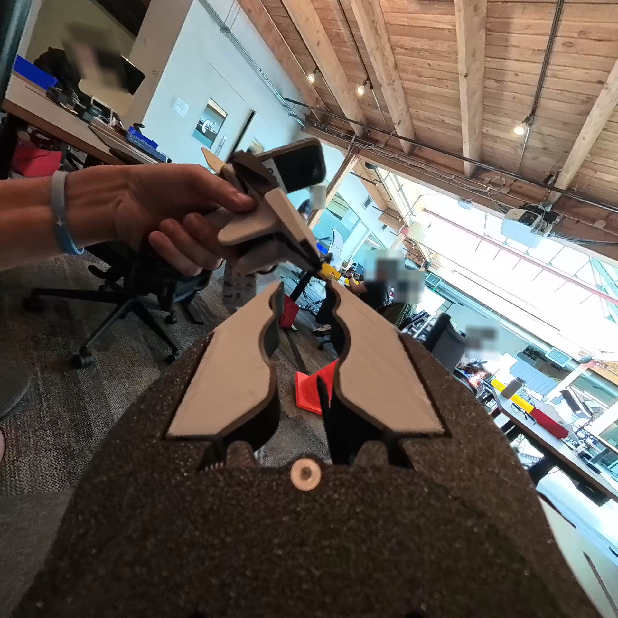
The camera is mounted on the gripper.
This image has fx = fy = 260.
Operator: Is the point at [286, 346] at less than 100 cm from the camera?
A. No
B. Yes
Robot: A
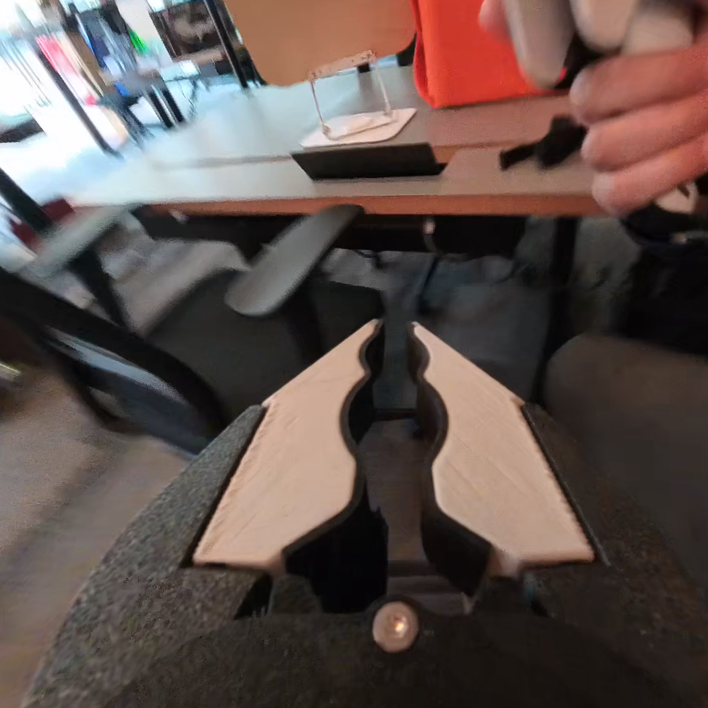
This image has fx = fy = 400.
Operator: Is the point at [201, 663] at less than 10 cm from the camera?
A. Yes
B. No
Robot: A
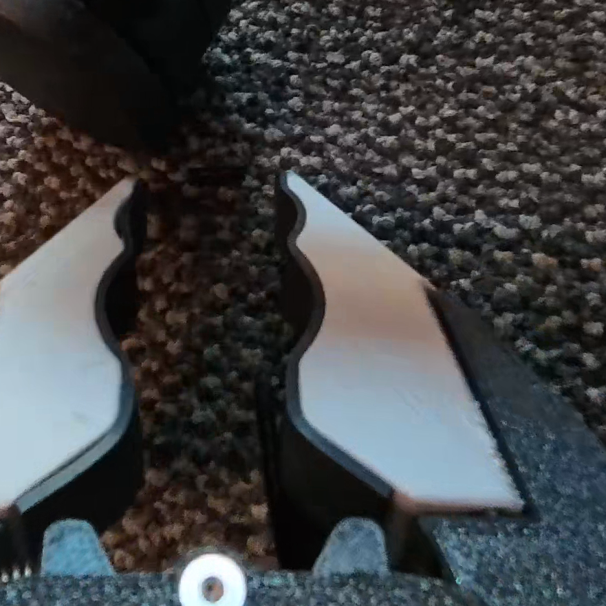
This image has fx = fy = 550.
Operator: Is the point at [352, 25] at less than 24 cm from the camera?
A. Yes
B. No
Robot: A
